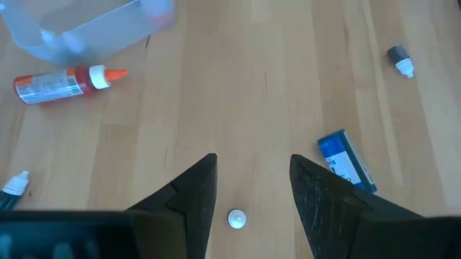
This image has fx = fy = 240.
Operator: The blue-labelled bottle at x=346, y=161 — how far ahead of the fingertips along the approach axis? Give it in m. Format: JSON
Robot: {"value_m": 0.133}
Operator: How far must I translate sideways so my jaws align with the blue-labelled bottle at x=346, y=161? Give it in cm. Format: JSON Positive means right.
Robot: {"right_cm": 11.8}
